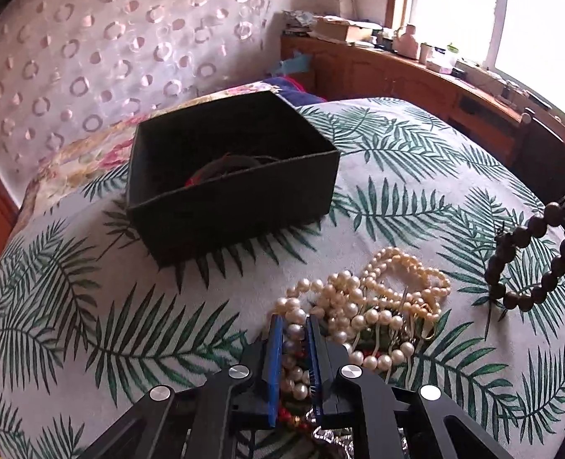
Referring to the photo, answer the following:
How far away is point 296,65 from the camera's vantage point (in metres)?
1.555

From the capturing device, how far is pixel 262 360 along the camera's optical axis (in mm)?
82

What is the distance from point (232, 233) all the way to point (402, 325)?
4.59 inches

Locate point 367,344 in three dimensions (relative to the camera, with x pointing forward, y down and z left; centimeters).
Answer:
(11.9, 6.0, -4.4)

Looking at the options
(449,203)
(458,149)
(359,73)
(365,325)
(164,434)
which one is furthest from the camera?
(359,73)

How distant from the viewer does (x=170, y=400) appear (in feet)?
0.189

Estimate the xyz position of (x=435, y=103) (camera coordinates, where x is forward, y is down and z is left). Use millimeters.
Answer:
(1028, -676, -763)

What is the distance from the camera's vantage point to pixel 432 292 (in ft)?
0.450

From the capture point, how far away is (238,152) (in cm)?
23.4

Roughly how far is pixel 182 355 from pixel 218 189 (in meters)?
0.093

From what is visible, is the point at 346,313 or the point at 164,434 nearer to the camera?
the point at 164,434

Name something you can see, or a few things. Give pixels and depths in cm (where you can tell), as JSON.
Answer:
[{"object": "pearl strand", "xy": [295, 350]}, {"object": "open black box", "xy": [228, 212], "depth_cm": 14.9}, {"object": "leaf-print cloth", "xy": [86, 308], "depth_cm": 13.7}, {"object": "bracelet", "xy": [532, 259]}, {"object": "cluttered wooden cabinet", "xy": [378, 71], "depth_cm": 122.7}]

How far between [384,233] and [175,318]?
0.505 ft

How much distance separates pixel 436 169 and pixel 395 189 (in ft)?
0.259

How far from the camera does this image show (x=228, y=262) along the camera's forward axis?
0.534 ft

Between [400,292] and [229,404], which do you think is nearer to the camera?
[229,404]

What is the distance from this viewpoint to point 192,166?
22.7cm

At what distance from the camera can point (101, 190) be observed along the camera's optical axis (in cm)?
22.4
